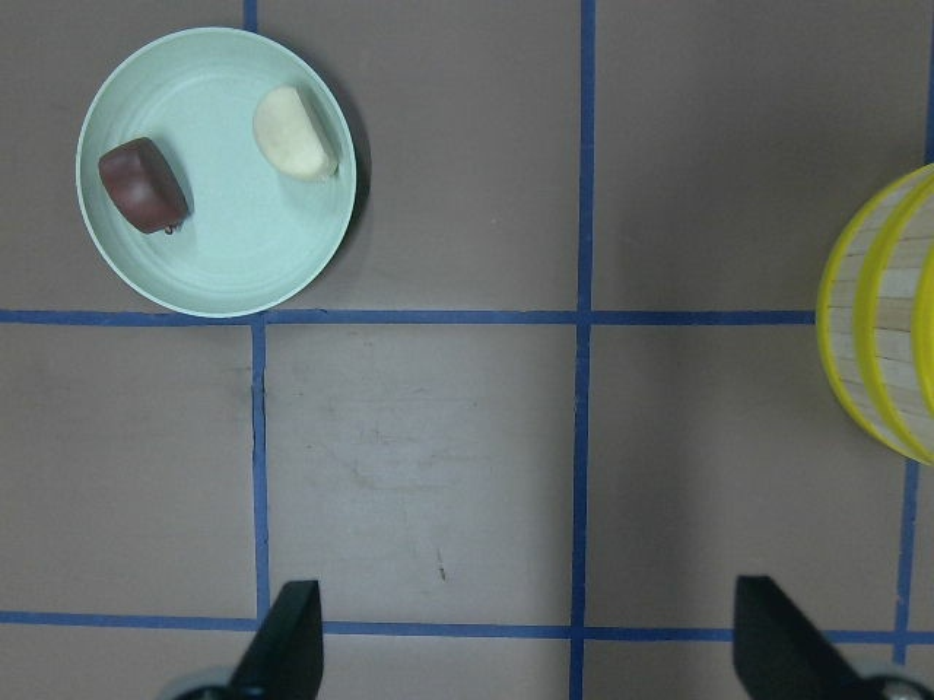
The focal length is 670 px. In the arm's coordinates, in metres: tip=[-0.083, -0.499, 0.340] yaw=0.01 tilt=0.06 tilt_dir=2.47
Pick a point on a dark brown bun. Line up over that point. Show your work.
Dark brown bun: pixel (142, 184)
Spot straight below the gripper: (510, 399)
Error right in the picture: about -0.247 m
Error up in the picture: about 0.153 m
Picture right, in the arm's axes = (cos(yaw), sin(yaw)) = (cos(0.01), sin(0.01)) = (1.000, 0.010)
Picture up, in the arm's axes = (-sin(yaw), cos(yaw)) = (-0.010, 1.000)
Move = error right * picture right + error up * picture up = -0.247 * (1.000, 0.010) + 0.153 * (-0.010, 1.000) = (-0.249, 0.151) m
New position = tip + move = (-0.083, -0.499) + (-0.249, 0.151) = (-0.332, -0.348) m
Distance to move = sqrt((-0.249)^2 + 0.151^2) = 0.291 m
Lined up before moving (within 0.02 m)? 0.291 >= 0.02, so no
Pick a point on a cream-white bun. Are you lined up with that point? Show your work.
Cream-white bun: pixel (296, 131)
Spot straight below the gripper: (510, 399)
Error right in the picture: about -0.141 m
Error up in the picture: about 0.185 m
Picture right, in the arm's axes = (cos(yaw), sin(yaw)) = (cos(0.01), sin(0.01)) = (1.000, 0.010)
Picture up, in the arm's axes = (-sin(yaw), cos(yaw)) = (-0.010, 1.000)
Move = error right * picture right + error up * picture up = -0.141 * (1.000, 0.010) + 0.185 * (-0.010, 1.000) = (-0.143, 0.184) m
New position = tip + move = (-0.083, -0.499) + (-0.143, 0.184) = (-0.226, -0.315) m
Distance to move = sqrt((-0.143)^2 + 0.184^2) = 0.233 m
Lined up (within 0.02 m)? 0.233 >= 0.02, so no
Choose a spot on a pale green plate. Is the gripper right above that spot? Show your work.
Pale green plate: pixel (235, 247)
Spot straight below the gripper: (510, 399)
Error right in the picture: about -0.200 m
Error up in the picture: about 0.114 m
Picture right, in the arm's axes = (cos(yaw), sin(yaw)) = (cos(0.01), sin(0.01)) = (1.000, 0.010)
Picture up, in the arm's axes = (-sin(yaw), cos(yaw)) = (-0.010, 1.000)
Move = error right * picture right + error up * picture up = -0.200 * (1.000, 0.010) + 0.114 * (-0.010, 1.000) = (-0.201, 0.112) m
New position = tip + move = (-0.083, -0.499) + (-0.201, 0.112) = (-0.284, -0.387) m
Distance to move = sqrt((-0.201)^2 + 0.112^2) = 0.230 m
Lined up (within 0.02 m)? 0.230 >= 0.02, so no
